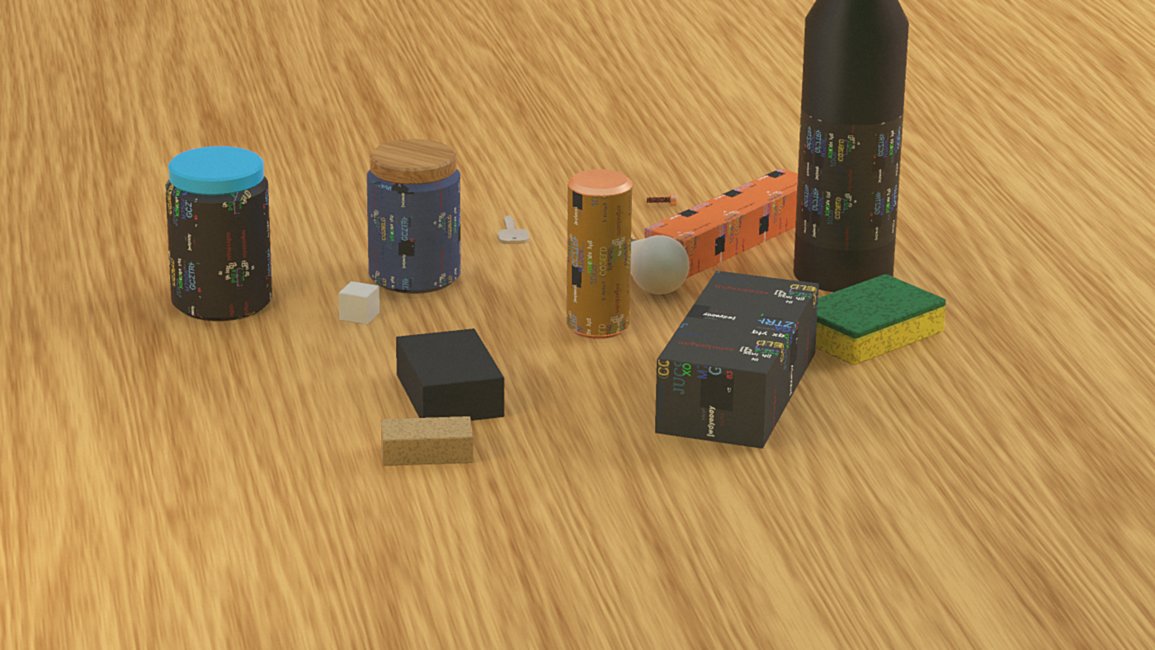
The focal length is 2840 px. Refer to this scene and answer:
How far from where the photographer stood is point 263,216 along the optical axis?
237.2 centimetres

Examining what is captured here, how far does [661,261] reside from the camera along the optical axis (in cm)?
242.0

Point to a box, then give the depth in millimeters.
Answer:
(450,375), 2213 millimeters

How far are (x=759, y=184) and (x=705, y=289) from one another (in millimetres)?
312

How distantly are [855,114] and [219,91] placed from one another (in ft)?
2.633

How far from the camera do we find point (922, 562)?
2.020m

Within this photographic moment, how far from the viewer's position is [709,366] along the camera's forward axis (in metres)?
2.166

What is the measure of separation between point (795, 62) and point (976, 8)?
0.957 ft

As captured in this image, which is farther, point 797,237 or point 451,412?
point 797,237

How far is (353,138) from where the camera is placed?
2.793 m

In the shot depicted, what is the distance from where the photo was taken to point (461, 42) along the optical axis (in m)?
3.070

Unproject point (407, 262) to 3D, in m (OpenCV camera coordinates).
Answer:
(-0.146, -0.053, 2.428)

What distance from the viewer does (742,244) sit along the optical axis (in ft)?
8.316

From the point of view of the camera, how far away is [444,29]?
122.47 inches

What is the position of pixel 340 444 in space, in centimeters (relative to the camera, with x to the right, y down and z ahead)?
(-18.2, 9.2, 218.0)

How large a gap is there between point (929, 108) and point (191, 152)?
2.799ft

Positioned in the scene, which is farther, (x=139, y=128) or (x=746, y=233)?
(x=139, y=128)

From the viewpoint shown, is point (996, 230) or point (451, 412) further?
point (996, 230)
